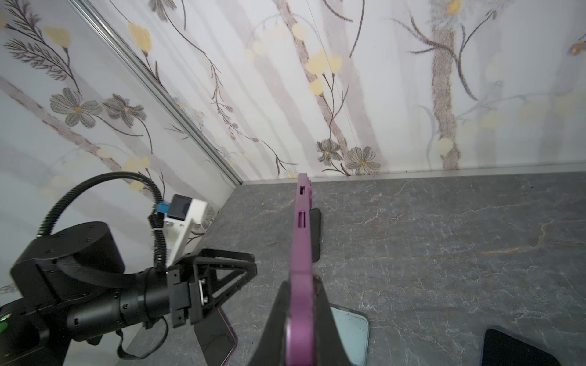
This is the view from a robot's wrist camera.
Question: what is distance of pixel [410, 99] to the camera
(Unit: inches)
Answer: 18.0

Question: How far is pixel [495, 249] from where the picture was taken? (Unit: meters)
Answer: 0.359

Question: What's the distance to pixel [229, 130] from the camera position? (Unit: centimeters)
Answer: 76.2

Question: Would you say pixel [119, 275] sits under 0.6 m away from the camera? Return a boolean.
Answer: True

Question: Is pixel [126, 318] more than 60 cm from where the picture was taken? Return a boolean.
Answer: False

